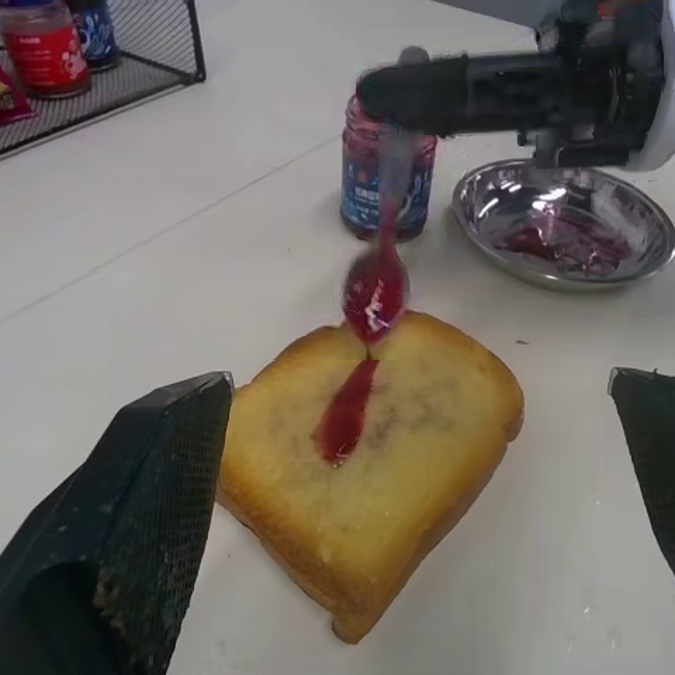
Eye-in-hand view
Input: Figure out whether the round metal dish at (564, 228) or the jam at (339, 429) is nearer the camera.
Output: The jam
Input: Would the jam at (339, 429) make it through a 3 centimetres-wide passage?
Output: Yes
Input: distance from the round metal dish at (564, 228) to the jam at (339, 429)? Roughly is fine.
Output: 22 centimetres
